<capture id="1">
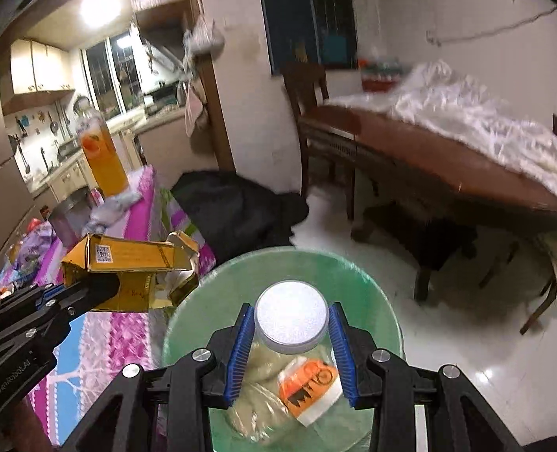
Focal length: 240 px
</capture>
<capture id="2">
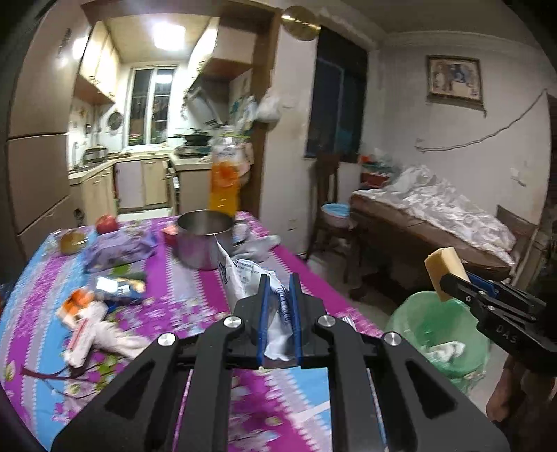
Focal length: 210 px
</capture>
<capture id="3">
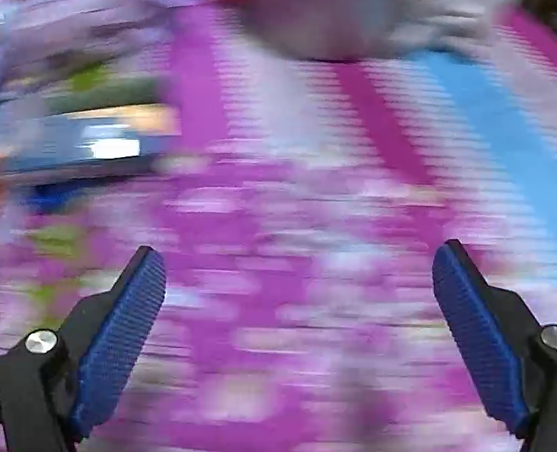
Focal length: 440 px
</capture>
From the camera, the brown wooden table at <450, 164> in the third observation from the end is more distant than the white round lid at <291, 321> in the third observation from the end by 29 cm.
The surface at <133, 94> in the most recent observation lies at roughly 26 cm from the camera.
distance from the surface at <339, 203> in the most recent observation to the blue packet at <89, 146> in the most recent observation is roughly 14 cm
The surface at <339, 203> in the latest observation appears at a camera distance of 23 cm.
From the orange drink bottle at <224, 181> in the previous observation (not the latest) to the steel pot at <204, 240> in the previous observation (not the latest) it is 21 cm.
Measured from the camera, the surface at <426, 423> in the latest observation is 16 cm away.
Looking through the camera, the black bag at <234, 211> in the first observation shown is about 133 cm away.
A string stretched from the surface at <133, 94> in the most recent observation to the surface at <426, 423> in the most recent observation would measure 25 cm.
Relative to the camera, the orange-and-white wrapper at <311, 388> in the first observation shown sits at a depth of 26 cm.
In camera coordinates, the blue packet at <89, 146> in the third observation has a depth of 23 cm.
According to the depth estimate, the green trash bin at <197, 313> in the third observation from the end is 26 cm from the camera.
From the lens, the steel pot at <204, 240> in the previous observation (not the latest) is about 40 cm away.
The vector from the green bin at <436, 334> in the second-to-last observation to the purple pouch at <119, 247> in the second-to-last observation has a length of 79 cm.
